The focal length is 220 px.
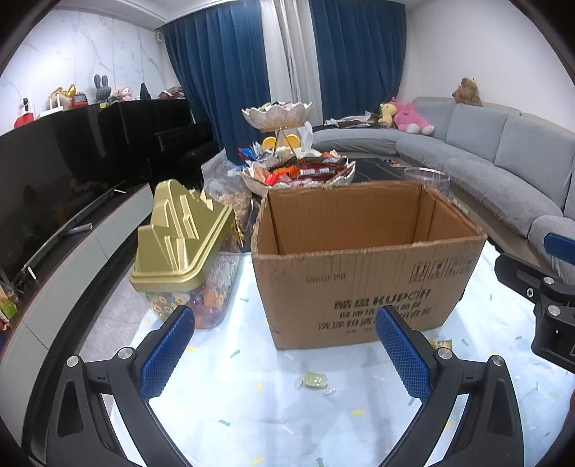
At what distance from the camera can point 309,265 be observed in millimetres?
170

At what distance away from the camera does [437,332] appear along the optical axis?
0.229 meters

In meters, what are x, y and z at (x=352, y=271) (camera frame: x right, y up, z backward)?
(0.054, -0.022, -0.172)

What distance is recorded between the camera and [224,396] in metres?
0.205

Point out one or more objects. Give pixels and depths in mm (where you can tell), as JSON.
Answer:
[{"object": "box", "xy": [363, 273], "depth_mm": 173}, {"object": "gold-lidded clear jar", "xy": [187, 259]}]

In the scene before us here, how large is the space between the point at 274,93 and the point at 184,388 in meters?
2.623

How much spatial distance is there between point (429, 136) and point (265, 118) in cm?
209.7

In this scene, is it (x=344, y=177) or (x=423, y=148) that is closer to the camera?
(x=344, y=177)

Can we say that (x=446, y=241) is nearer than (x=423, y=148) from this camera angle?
Yes

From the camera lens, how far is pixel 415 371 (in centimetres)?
6.2

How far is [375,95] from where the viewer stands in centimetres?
206.4

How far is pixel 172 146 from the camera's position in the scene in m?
1.456

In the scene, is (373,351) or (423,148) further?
(423,148)

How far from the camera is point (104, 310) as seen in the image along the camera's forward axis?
2.843 ft

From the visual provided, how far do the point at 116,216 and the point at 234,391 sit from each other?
1.305 metres

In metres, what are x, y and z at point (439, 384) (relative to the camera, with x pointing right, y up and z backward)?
(0.051, -0.046, -0.048)

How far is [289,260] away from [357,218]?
175 millimetres

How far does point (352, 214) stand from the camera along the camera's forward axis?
0.300 meters
